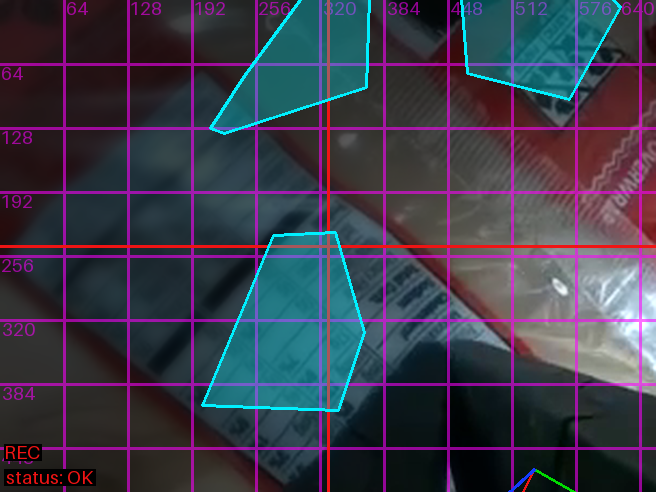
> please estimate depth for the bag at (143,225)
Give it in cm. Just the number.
10.0
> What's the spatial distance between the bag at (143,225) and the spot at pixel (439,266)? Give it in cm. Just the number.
4.4
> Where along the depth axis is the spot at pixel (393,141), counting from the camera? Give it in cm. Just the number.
11.1
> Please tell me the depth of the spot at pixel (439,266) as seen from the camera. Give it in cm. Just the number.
10.8
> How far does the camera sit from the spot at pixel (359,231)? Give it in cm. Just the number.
10.6
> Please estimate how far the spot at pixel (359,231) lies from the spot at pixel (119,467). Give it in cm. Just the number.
4.8
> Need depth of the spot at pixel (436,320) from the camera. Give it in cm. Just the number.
10.6
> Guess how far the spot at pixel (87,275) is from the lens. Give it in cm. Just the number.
9.9
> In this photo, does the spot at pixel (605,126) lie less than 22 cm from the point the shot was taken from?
Yes.
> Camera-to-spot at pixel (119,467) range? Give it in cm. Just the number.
10.0
